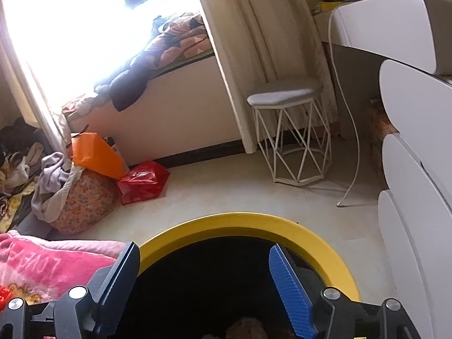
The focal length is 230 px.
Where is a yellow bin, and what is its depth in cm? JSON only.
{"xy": [232, 229], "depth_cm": 25.5}
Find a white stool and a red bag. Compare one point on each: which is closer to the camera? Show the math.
White stool: at (295, 104), depth ≈ 78.6 cm
Red bag: at (144, 181), depth ≈ 144.4 cm
Comparison: 78.6 < 144.4
Closer: white stool
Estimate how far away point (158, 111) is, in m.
1.412
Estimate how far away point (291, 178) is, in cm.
106.3
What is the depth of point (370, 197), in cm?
78.5
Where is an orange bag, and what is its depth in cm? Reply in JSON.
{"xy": [92, 152], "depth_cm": 137.7}
